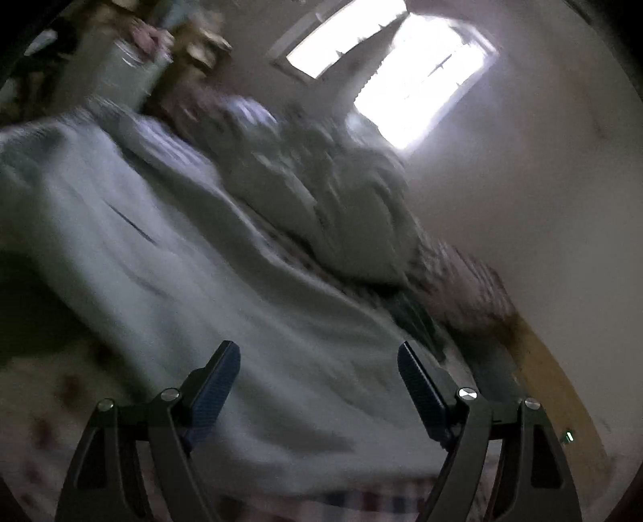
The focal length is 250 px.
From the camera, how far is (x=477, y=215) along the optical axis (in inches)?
49.20

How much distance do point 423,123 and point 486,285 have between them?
3.150ft

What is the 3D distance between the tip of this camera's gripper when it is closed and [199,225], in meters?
0.216

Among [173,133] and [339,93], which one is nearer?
[173,133]

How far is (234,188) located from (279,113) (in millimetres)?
721

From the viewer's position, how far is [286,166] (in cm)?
60.3

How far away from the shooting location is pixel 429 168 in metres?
1.187

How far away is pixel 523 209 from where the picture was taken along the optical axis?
1.181 metres

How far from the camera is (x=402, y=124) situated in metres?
1.197

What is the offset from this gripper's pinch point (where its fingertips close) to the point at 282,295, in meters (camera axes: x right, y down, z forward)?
(-0.039, -0.016, 0.153)

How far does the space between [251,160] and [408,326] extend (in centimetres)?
55.1

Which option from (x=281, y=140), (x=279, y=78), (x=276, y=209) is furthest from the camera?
(x=279, y=78)

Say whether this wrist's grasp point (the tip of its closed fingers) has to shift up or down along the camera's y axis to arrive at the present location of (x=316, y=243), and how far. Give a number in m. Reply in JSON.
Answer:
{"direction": "up", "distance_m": 0.115}

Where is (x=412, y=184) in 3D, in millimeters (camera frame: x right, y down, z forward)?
(537, -522, 1234)

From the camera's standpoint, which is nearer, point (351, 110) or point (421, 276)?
point (421, 276)

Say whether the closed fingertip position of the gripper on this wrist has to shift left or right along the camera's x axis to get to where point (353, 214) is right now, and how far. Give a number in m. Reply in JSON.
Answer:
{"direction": "right", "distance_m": 0.083}

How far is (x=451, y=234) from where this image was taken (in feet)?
4.310

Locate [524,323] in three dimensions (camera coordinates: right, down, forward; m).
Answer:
(1.217, 0.260, 1.047)

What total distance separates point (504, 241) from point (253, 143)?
1.598 meters

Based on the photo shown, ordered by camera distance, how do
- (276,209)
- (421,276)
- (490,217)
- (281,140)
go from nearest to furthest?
(276,209), (281,140), (421,276), (490,217)

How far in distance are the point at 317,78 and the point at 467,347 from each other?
1.561 meters

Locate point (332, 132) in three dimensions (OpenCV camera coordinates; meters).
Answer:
(0.054, -0.482, 0.713)

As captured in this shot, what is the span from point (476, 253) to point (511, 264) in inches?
14.30

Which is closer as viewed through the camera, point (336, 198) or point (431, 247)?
point (336, 198)

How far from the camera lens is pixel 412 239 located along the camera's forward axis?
635 mm

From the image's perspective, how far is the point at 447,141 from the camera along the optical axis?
110.4 cm

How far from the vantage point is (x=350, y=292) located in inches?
23.50
